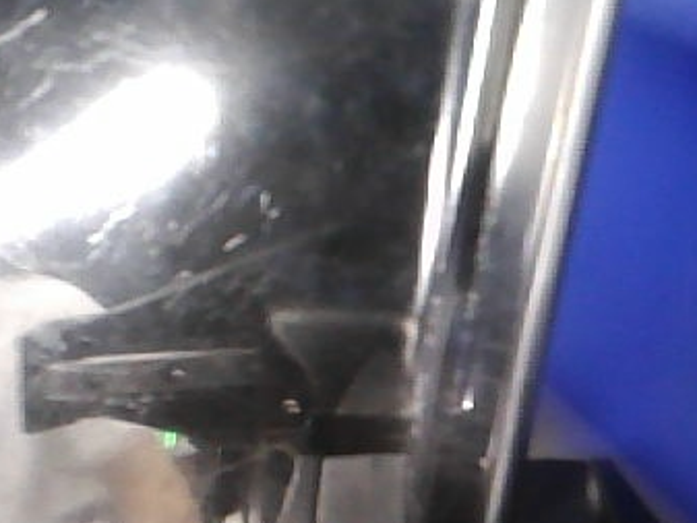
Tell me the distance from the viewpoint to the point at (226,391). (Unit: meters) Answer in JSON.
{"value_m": 0.12}

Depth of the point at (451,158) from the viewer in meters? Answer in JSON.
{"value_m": 0.12}

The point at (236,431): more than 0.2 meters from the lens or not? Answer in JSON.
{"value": false}

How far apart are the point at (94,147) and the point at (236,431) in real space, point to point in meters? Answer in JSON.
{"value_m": 0.04}

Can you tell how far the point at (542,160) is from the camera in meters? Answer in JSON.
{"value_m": 0.11}

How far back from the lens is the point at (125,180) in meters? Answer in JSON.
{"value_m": 0.12}

